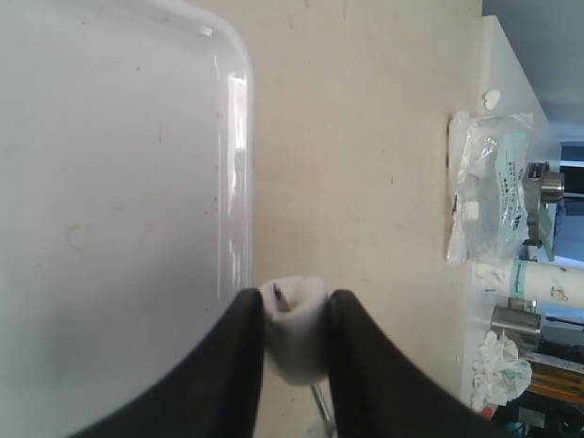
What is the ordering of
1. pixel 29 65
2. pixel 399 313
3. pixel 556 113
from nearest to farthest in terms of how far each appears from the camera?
pixel 29 65 → pixel 399 313 → pixel 556 113

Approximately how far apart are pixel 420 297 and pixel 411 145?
0.18 meters

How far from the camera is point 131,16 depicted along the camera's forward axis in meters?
0.19

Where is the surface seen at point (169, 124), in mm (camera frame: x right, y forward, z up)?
(-57, 214, 44)

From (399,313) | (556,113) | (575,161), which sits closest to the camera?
(399,313)

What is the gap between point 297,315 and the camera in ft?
0.36

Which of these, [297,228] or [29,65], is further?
[297,228]

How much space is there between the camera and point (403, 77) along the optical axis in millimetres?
456

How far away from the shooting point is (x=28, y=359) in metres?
0.17

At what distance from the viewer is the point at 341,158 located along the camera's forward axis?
0.36 meters

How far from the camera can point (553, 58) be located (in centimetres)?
111.9

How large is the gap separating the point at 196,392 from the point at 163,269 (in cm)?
15.2

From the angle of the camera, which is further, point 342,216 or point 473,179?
point 473,179

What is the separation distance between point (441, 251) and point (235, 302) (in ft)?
1.77

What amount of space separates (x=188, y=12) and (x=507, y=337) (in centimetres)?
87.7

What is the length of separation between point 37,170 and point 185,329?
0.345ft

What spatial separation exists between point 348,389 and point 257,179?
19.5 cm

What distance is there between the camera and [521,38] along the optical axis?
1.01m

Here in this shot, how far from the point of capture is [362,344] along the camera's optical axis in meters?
0.09

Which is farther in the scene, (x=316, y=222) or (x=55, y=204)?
(x=316, y=222)

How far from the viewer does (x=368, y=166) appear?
40.3cm

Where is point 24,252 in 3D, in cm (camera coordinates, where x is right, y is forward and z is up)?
(-9.4, 16.6, -1.2)

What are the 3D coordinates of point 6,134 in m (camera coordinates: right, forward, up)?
(-0.097, 0.158, 0.029)
